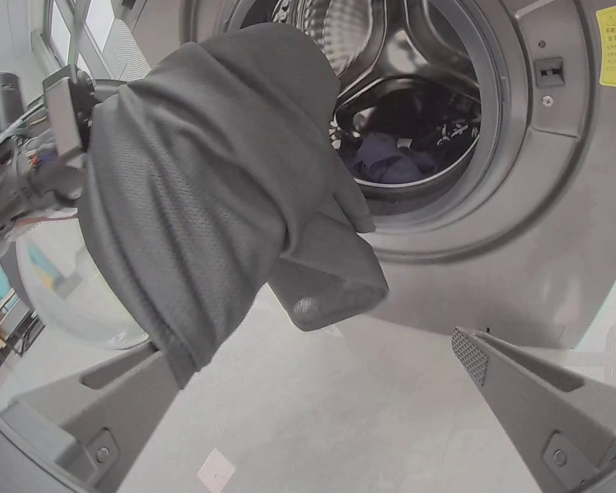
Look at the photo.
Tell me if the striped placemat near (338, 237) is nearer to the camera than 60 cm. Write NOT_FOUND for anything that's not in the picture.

NOT_FOUND

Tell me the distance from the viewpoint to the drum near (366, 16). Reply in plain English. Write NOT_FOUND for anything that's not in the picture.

The drum near (366, 16) appears at a camera distance of 34.9 cm.

